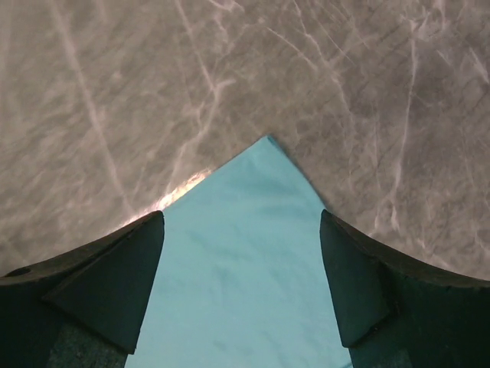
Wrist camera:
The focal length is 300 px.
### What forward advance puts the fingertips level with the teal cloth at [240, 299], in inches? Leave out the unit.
0.8

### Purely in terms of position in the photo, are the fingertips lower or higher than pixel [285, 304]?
higher

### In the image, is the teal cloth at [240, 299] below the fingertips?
yes

